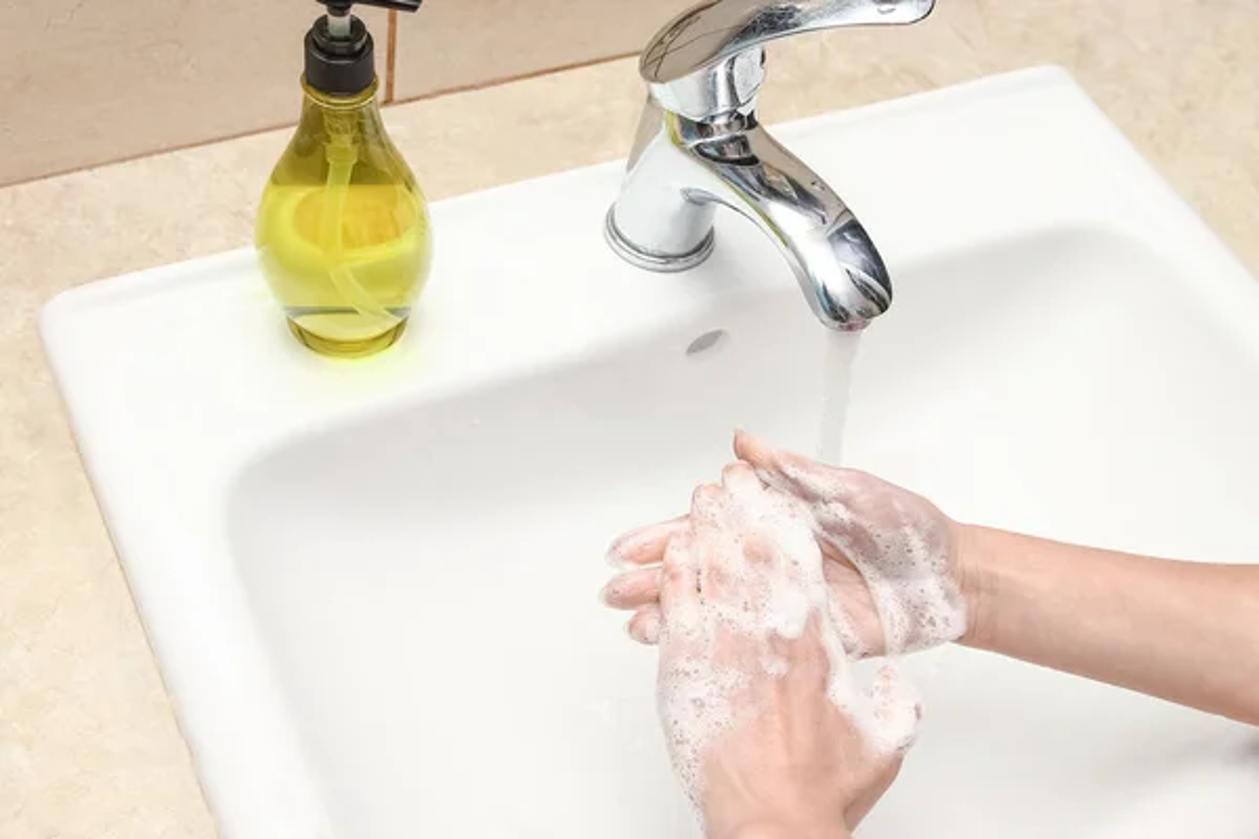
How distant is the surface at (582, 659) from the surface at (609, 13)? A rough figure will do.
The distance is about 1 foot.

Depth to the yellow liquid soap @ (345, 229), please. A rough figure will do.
I'd estimate 4 feet.

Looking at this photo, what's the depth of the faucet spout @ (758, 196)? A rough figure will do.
Estimated at 4 feet.

